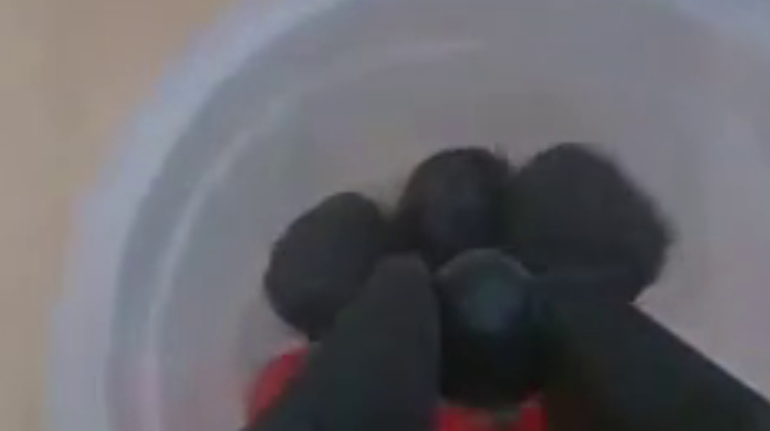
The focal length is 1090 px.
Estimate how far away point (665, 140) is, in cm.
16.3
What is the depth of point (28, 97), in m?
0.21
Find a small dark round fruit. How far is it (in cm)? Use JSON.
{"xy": [482, 283], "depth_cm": 9.9}
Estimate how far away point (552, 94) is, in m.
0.16
